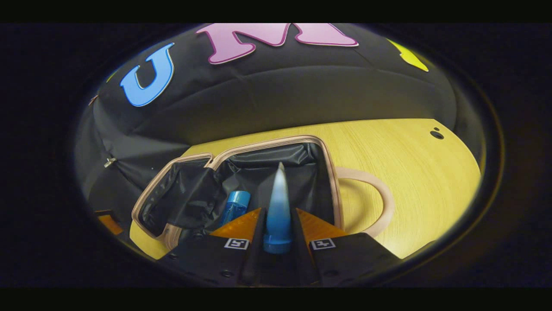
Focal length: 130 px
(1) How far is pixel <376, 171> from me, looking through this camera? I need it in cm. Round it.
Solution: I'd estimate 18 cm.
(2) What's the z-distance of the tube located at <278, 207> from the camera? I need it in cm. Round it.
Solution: 13 cm, roughly.
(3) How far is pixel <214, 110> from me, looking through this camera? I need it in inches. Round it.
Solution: Pixel <214, 110> sits about 14 in away.
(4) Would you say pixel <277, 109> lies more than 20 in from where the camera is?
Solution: No.
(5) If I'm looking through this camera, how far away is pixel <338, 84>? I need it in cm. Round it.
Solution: I'd say 23 cm.
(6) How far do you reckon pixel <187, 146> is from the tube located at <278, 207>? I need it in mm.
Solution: Looks like 619 mm.
